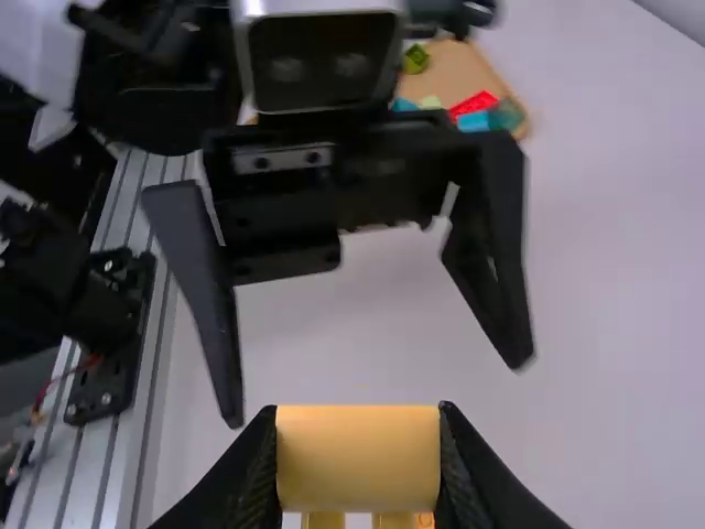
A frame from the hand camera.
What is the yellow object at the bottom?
A block held in a gripper
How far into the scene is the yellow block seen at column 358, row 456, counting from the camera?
78 mm
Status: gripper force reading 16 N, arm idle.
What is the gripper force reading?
The gripper force reading is 16 N.
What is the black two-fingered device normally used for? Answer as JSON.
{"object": "robot gripper", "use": "grasping and holding objects"}
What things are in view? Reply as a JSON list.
["yellow block", "black gripper jaws", "robot arm", "pale table surface", "tray of colourful pieces", "grooved metal rail"]
